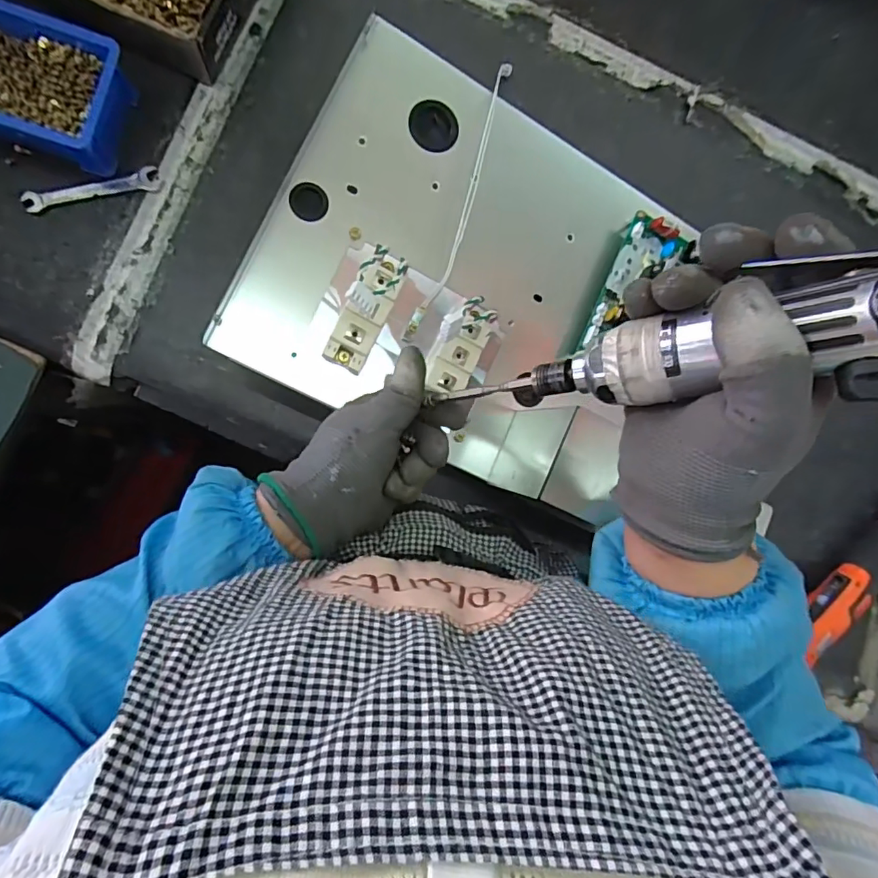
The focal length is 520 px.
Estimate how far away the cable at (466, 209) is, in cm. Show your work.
Edges: (511, 64), (412, 338)
Real size parallel to the image plane ~ 24.5 cm
Size in pixels = sqrt((511 - 412)**2 + (338 - 64)**2) = 291 px
Depth = focal length * real size / size in pixels = 520 * 24.5 / 291 = 43.8 cm
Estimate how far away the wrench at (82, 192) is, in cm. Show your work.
Edges: (21, 203), (160, 177)
Real size parallel to the image plane ~ 13.0 cm
Size in pixels = sqrt((160 - 21)**2 + (203 - 177)**2) = 141 px
Depth = focal length * real size / size in pixels = 520 * 13.0 / 141 = 47.9 cm
